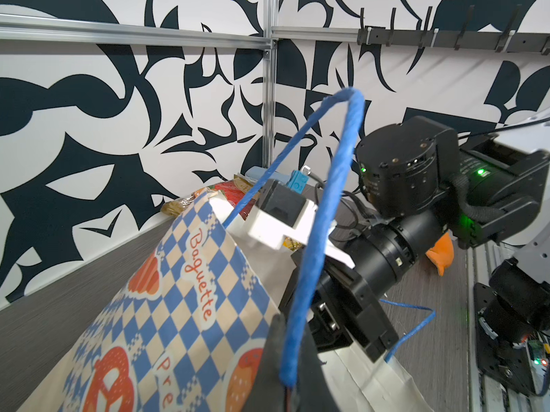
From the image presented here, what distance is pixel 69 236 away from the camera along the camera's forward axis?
1.684ft

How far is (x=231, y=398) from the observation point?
0.331ft

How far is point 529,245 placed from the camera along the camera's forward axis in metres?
0.33

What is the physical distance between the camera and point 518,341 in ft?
1.25

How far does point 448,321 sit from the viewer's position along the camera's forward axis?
43.3 centimetres

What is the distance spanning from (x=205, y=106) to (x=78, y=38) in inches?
12.05

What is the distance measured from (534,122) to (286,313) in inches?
10.78

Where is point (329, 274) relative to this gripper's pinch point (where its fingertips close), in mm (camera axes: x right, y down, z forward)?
(42, 6, 97)

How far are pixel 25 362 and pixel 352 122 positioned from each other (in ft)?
1.82

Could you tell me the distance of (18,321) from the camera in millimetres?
423

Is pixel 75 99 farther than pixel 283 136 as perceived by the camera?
No

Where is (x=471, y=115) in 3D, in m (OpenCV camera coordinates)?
(0.490, -0.212, 0.541)

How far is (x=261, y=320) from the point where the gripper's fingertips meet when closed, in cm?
1.5

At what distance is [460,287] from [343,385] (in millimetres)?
350

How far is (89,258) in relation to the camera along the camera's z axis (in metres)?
0.56

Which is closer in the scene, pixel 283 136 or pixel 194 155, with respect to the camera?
pixel 194 155

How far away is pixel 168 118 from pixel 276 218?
21.95 inches

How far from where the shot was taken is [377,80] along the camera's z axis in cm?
63.3

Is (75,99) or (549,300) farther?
(75,99)

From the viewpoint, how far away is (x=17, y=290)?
475 millimetres

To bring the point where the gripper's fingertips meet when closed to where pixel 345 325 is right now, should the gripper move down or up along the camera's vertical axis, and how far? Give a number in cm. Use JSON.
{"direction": "down", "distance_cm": 4.6}

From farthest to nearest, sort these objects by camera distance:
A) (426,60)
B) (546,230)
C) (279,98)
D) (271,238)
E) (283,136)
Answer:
(283,136) > (279,98) > (426,60) > (546,230) > (271,238)

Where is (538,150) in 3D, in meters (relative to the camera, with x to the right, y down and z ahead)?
(0.221, -0.044, 0.180)

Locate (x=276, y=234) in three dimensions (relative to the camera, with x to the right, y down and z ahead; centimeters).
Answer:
(0.2, 1.9, 17.0)

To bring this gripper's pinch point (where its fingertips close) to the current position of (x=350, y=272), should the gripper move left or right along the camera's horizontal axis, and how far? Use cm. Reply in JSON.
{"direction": "right", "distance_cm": 5.3}

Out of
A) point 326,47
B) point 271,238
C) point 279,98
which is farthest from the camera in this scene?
point 279,98

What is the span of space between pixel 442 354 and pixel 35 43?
2.724ft
